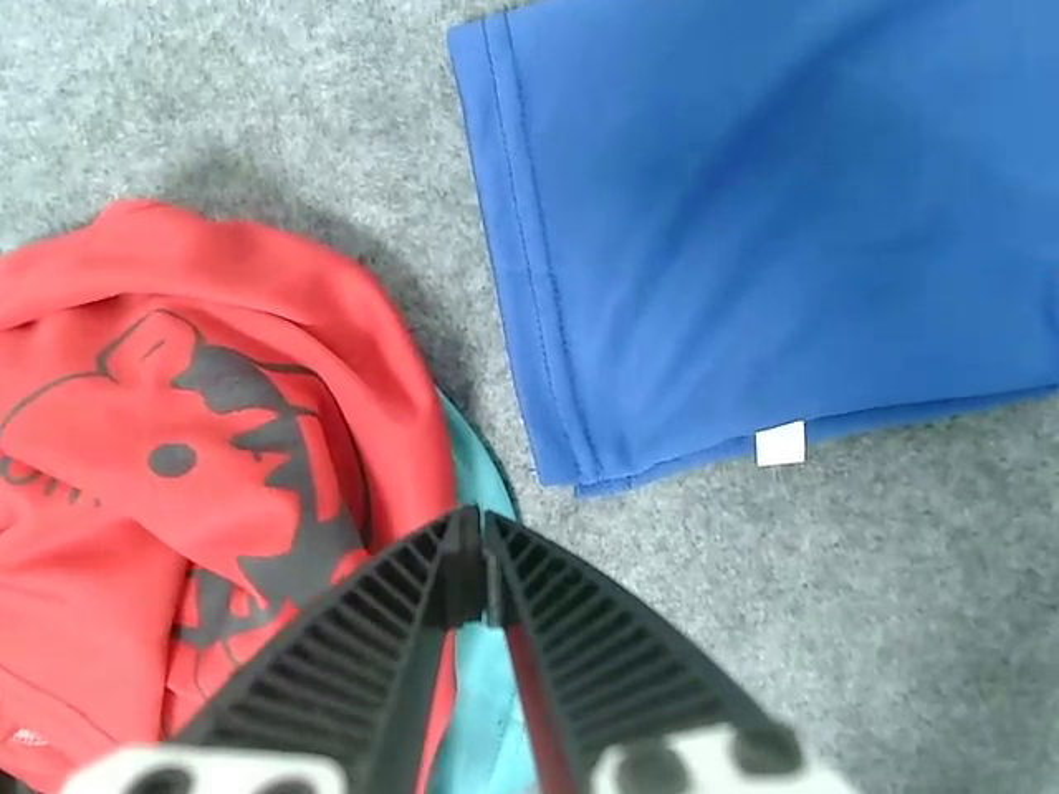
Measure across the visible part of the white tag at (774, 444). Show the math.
True size ≈ 1.5 cm
Opposite edges: (755, 444), (806, 444)
Apparent size = 806 - 755 = 51 px
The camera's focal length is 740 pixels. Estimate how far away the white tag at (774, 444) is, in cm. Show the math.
Distance from the camera = focal length × true size / apparent size = 740 × 1.5 / 51 = 21.8 cm
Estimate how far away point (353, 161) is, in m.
0.241
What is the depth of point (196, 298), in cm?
20.4
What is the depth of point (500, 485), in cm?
24.2
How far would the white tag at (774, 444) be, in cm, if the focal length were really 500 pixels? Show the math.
Distance from the camera = focal length × true size / apparent size = 500 × 1.5 / 51 = 14.7 cm
